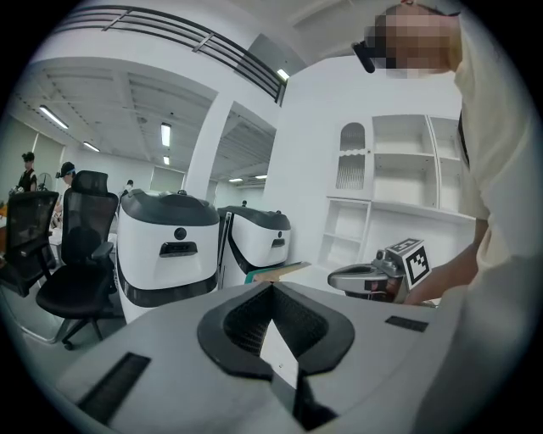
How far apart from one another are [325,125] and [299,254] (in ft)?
4.683

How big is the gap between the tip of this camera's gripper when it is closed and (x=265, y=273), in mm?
757

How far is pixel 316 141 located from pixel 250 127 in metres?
1.544

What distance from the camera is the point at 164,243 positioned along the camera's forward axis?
1.399ft

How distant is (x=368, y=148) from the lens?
0.661 m

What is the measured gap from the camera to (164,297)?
0.426 metres

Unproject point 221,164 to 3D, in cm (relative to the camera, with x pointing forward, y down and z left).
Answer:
(445.5, -201.2, 189.5)

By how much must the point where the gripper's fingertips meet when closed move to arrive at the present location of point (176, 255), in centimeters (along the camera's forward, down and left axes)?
(36.7, 11.4, 42.8)

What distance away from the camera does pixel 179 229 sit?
46.9cm

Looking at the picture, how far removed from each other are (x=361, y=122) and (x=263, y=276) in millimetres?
1273

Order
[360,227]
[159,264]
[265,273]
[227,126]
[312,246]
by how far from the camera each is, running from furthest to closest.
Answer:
[227,126], [312,246], [360,227], [265,273], [159,264]

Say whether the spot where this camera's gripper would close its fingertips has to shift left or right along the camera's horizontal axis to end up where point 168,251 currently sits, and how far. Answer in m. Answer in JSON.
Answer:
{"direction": "left", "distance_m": 0.445}

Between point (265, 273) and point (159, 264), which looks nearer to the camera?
point (159, 264)

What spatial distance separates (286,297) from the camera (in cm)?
7.9

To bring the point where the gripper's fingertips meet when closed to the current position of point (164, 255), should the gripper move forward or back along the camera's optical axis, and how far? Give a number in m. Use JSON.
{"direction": "forward", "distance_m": 0.322}

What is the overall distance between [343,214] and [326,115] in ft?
3.758

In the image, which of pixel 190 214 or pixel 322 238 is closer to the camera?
pixel 190 214

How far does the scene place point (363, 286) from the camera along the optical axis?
7.28 inches

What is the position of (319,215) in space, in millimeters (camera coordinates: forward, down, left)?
(1153, -19, -445)

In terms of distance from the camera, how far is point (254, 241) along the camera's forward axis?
892 millimetres

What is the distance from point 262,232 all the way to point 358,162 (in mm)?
821

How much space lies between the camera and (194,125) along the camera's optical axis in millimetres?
2071

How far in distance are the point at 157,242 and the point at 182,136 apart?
332.9 cm

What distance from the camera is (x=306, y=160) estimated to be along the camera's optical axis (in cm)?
131.7

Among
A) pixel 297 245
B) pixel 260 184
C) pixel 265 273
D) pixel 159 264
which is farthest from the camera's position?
pixel 260 184

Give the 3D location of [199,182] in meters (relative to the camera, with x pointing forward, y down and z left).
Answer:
(1.225, -0.374, 0.764)

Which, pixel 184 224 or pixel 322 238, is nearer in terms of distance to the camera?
pixel 184 224
